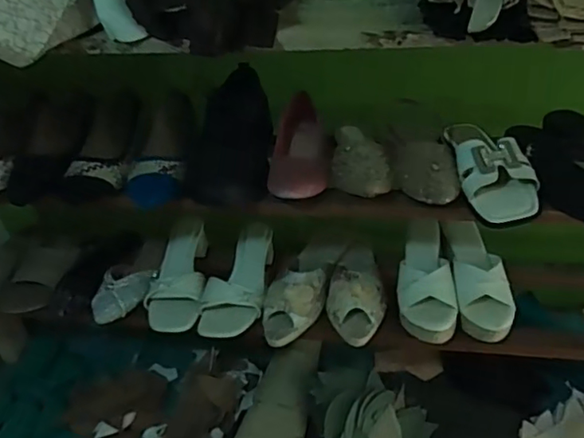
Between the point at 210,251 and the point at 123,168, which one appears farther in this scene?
the point at 210,251

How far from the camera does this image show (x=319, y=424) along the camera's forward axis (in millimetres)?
947

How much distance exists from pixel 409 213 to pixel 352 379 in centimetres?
36.9

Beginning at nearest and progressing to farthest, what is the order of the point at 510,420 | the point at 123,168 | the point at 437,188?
the point at 437,188
the point at 123,168
the point at 510,420

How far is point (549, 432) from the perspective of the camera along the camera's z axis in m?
0.923

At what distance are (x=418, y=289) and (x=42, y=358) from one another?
72.2 cm

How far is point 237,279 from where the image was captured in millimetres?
895

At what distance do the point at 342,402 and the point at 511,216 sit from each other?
1.432ft

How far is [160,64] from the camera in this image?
877 mm

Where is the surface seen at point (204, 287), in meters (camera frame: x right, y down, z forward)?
(-0.137, 0.107, 0.911)

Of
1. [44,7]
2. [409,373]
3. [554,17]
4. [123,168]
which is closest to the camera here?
[554,17]

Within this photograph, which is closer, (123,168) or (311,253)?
(123,168)

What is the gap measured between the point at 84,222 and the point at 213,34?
0.588 metres

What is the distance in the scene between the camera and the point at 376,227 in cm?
96.7

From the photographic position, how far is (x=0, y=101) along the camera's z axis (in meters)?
0.850

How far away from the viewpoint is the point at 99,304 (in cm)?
89.7

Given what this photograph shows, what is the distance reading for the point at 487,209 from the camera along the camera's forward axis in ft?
2.230

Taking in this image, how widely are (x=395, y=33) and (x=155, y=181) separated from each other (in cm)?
35.0

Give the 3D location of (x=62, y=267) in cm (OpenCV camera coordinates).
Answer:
(-40.7, 8.7, 103.5)

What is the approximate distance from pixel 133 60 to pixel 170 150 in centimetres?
19.4

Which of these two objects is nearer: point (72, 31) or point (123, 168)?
point (72, 31)

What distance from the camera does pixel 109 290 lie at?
91.1 cm

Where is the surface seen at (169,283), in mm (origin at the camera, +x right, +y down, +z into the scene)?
(-191, 100, 906)
